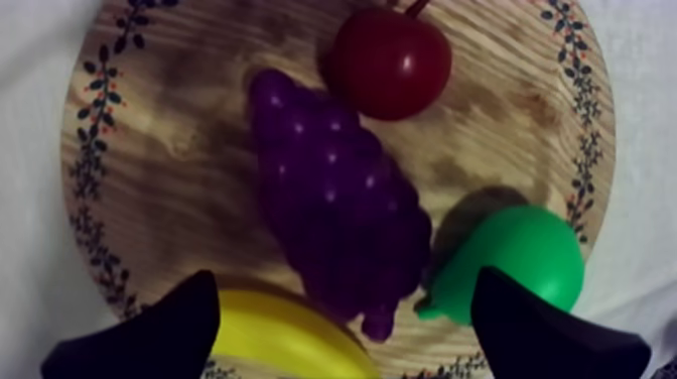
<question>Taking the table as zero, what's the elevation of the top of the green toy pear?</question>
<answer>About 2.6 inches</answer>
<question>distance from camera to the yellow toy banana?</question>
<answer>About 7.3 inches</answer>
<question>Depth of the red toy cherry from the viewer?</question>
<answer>About 5.4 inches</answer>
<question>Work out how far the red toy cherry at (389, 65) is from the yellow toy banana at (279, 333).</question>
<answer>About 5.4 inches</answer>
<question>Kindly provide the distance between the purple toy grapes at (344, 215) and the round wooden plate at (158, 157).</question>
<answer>About 4.0 inches</answer>
